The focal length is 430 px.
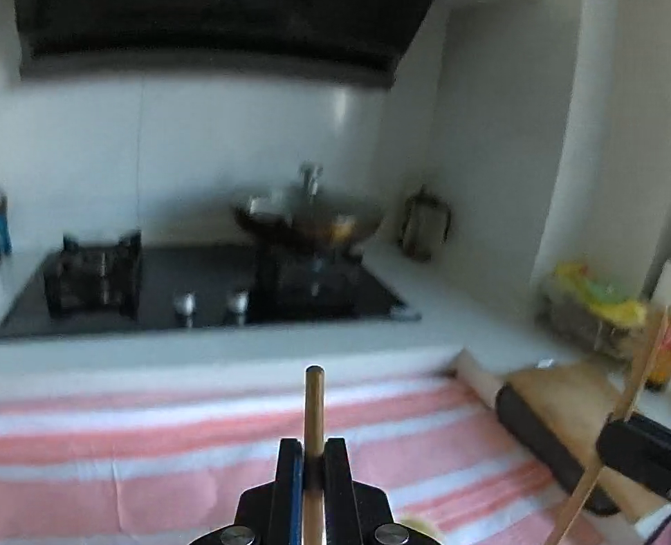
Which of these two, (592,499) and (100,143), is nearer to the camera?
(592,499)

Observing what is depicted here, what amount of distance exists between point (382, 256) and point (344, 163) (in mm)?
274

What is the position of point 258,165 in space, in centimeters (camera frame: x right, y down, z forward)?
(-19.2, -27.8, 106.2)

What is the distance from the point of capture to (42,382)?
0.46 m

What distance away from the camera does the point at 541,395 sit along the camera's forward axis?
567 millimetres

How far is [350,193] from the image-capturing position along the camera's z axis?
117.5 cm

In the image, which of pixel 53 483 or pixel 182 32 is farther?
pixel 182 32

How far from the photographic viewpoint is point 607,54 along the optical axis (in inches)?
28.21

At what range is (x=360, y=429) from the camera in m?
0.56

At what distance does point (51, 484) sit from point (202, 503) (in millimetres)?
184

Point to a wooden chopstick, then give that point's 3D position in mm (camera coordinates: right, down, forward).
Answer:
(313, 411), at (-7, 45, 133)

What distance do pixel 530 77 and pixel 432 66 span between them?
365 mm

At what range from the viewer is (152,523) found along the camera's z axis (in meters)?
0.35

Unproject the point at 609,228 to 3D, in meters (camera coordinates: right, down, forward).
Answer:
(0.617, -0.124, 0.821)

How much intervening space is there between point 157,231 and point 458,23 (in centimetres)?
99.9

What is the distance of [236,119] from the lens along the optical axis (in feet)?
3.28

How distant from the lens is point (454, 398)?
0.65 metres

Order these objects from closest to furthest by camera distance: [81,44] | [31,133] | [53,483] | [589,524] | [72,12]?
[53,483], [589,524], [72,12], [81,44], [31,133]
